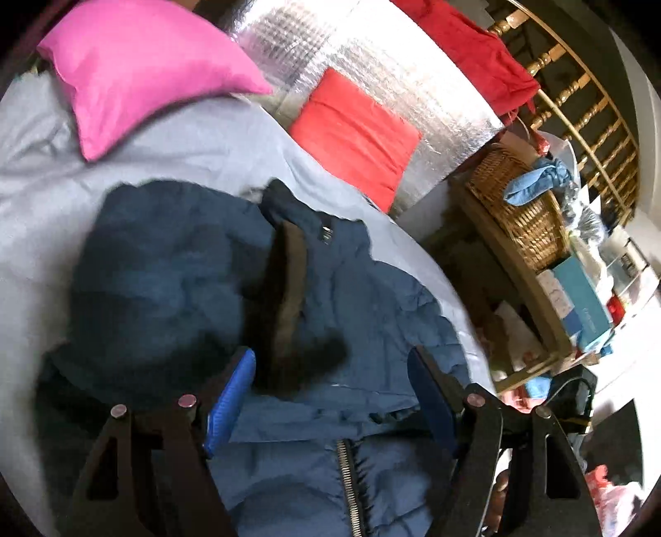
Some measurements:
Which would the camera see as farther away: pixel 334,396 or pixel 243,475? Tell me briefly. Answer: Pixel 334,396 sits farther back.
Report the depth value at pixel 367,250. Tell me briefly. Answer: The depth is 0.38m.
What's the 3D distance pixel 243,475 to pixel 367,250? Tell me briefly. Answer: ~0.33m
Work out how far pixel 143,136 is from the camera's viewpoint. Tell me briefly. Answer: Somewhere near 0.25m.
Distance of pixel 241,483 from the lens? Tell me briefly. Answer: Maybe 0.12m.
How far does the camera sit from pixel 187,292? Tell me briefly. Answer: Pixel 187,292 sits about 0.15m away.
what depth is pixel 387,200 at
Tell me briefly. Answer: The depth is 0.75m.
